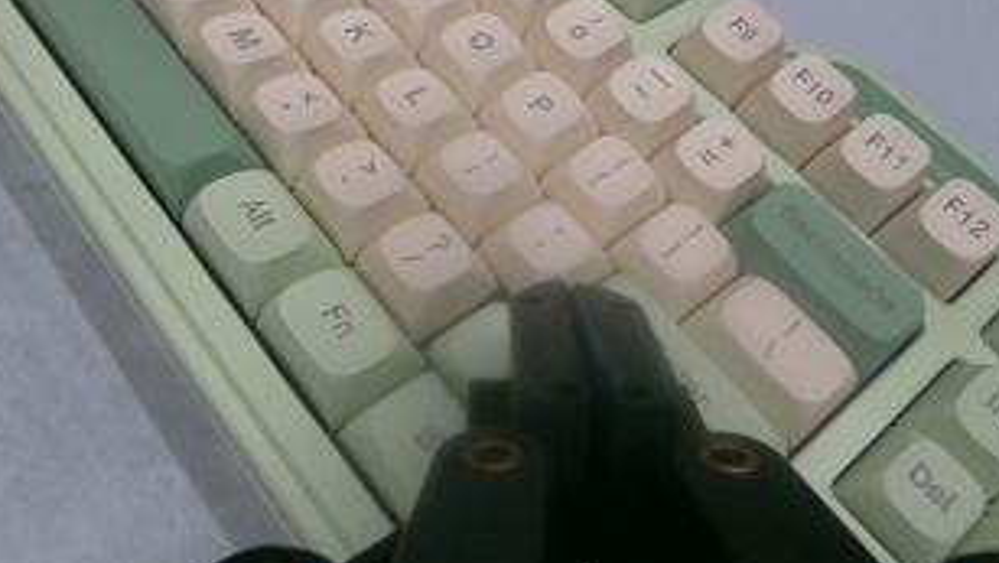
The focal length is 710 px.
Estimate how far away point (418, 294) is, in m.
0.111
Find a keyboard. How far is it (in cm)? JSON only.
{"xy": [366, 128], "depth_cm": 13.1}
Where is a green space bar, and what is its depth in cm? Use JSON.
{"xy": [183, 141], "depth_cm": 11.8}
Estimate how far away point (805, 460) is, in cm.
11.4
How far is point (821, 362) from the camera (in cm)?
11.5
